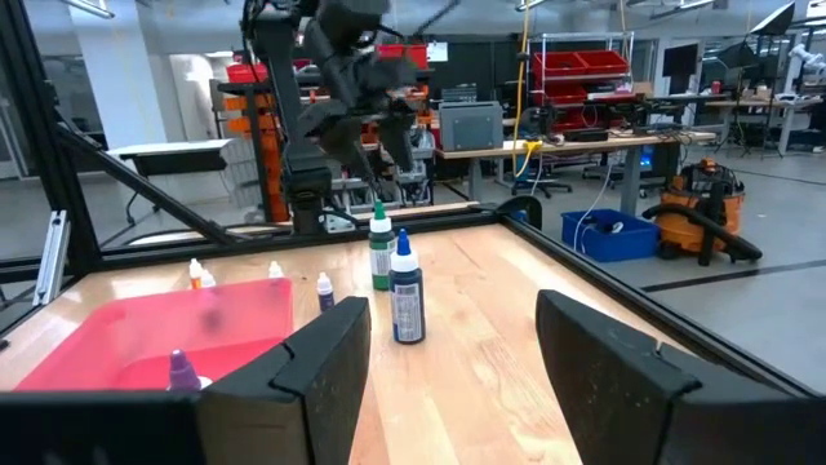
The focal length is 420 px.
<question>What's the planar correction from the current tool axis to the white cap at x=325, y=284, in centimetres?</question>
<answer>left: 11.8 cm and down: 17.9 cm</answer>
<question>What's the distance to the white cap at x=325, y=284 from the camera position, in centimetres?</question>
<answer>50.7 cm</answer>
